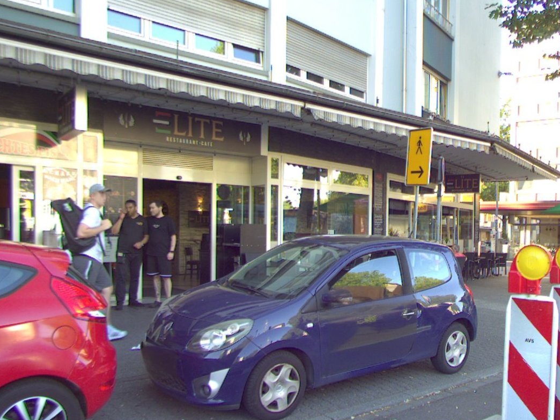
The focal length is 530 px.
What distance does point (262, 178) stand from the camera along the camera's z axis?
37.3 feet

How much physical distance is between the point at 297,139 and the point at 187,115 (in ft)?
8.19

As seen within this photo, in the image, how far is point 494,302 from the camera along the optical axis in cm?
1078

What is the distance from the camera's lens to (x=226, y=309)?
14.8ft

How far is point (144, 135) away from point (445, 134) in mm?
5961

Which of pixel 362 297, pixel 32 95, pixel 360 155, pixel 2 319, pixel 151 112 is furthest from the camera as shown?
pixel 360 155

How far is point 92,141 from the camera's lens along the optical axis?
946 cm

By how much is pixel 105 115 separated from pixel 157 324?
5627 mm

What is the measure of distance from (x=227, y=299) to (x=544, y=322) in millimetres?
6323

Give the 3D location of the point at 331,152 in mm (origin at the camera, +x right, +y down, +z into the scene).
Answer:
(1215, -1286, 12469)

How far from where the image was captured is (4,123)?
883 centimetres

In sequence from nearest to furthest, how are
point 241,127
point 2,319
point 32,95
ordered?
point 2,319, point 32,95, point 241,127

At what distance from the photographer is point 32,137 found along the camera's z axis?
903 centimetres

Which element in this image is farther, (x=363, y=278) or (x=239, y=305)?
(x=363, y=278)

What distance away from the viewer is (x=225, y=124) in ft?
35.1

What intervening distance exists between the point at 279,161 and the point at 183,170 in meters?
1.91

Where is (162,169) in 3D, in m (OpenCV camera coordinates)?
(-2.20, -0.73, 10.80)

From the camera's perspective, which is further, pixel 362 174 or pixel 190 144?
pixel 362 174

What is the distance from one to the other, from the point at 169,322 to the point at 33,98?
575 centimetres

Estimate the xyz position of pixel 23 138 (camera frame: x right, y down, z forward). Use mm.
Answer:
(-3820, -1028, 8921)

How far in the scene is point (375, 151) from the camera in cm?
1368

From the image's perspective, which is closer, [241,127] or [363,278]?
[363,278]

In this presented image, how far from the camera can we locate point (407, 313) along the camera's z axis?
519 cm
